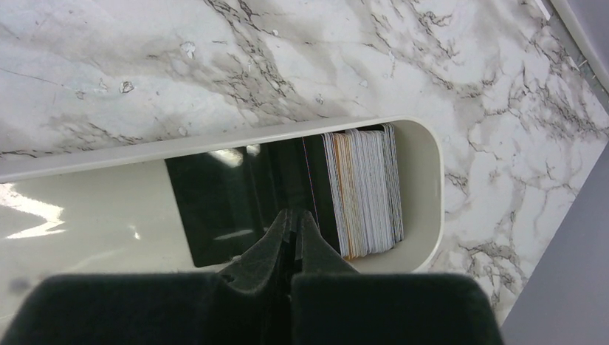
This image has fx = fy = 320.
Identify whichever of point column 371, row 90 and point column 97, row 185 lies farther from the camera.
a) point column 97, row 185
b) point column 371, row 90
-> b)
Give the 3D distance separating point column 450, row 238 and point column 371, row 90.
a) 17.3 cm
b) 7.9 cm
-> a)
Find the distance between point column 112, row 67 and the camera.
a) 30.4 cm
b) 19.4 cm
-> b)
